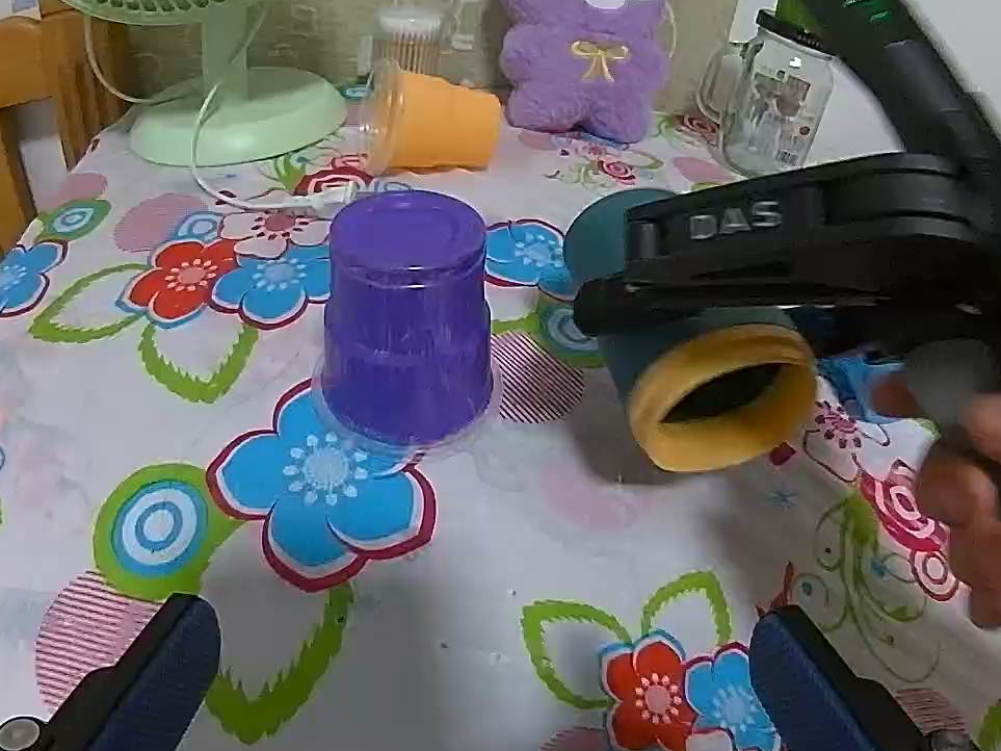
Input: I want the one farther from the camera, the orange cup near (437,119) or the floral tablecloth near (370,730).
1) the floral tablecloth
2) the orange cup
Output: 2) the orange cup
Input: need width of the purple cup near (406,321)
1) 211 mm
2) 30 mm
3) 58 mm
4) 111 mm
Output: 3) 58 mm
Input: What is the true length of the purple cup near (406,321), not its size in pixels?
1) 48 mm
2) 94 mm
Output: 2) 94 mm
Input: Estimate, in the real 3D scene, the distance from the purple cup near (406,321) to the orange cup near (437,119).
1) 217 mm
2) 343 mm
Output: 1) 217 mm
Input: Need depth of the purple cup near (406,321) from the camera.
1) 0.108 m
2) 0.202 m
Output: 2) 0.202 m
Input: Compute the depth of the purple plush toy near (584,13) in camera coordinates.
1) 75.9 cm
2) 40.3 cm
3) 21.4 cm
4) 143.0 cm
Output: 2) 40.3 cm
